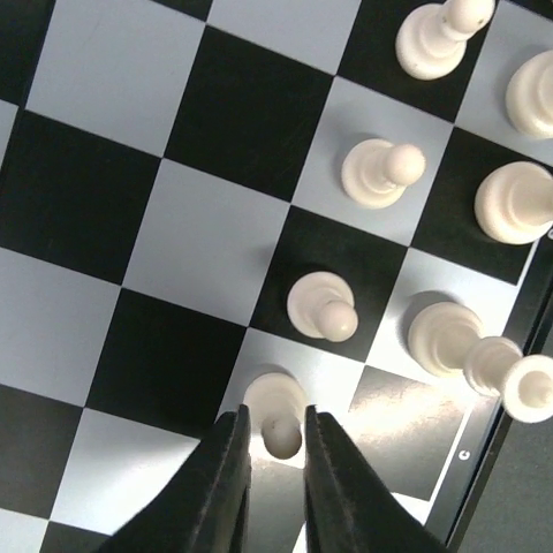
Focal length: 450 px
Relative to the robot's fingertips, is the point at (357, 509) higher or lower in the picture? Lower.
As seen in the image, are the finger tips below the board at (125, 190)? Yes.
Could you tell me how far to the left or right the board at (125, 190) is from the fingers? 36 mm to the left.
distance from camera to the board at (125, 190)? 104 mm.
